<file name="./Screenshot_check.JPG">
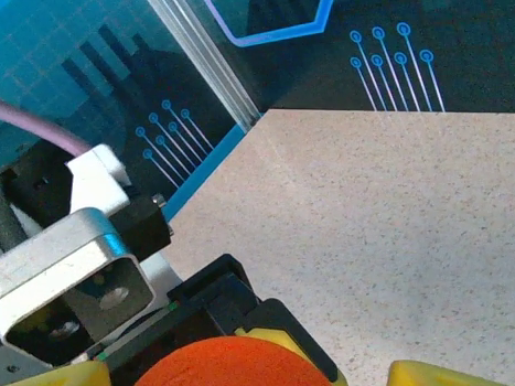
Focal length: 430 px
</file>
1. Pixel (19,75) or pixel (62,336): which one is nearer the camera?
Pixel (62,336) is the nearer one.
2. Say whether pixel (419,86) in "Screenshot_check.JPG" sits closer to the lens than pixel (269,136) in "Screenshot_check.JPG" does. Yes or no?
Yes
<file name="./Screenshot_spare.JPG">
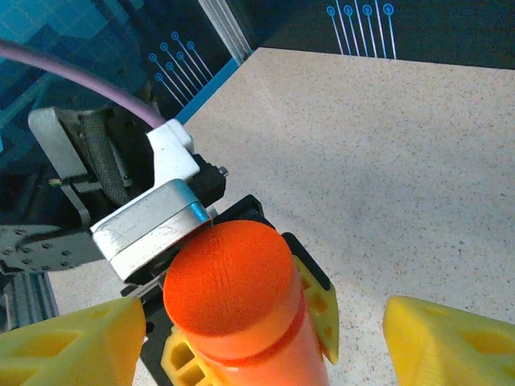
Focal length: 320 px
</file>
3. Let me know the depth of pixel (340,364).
31.3 cm.
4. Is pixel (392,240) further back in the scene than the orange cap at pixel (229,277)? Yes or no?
Yes
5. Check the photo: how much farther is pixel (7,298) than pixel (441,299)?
Approximately 36.2 cm.
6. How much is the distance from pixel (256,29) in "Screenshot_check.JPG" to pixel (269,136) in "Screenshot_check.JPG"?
Roughly 18.0 cm in a straight line.
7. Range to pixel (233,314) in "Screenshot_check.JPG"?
16.5 cm from the camera.
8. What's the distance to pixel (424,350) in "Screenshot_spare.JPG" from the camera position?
Estimated at 7.2 cm.
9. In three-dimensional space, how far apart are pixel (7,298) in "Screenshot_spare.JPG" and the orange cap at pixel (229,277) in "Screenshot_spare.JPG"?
~79.8 cm
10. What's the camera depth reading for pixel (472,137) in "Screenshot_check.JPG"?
It's about 53.0 cm away.
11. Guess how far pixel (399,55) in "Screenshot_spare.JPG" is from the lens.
About 51.4 cm from the camera.
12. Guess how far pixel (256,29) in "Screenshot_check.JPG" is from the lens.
72.1 cm or so.
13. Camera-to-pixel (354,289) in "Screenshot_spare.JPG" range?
Its depth is about 34.8 cm.
